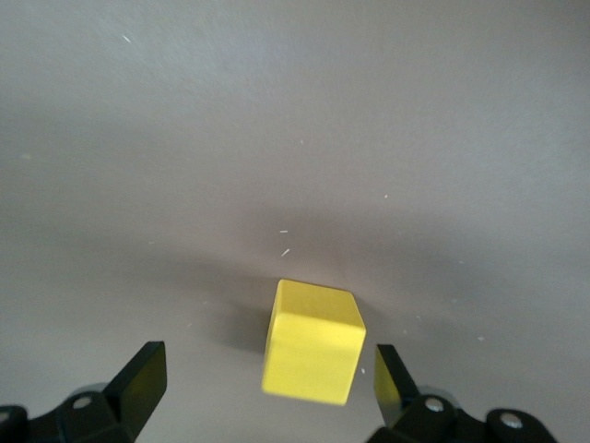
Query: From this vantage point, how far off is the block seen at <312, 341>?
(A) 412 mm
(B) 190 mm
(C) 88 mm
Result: (B)
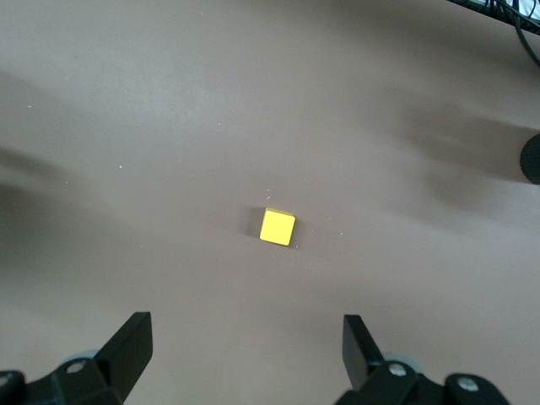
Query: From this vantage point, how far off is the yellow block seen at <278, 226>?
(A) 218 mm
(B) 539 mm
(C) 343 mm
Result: (B)
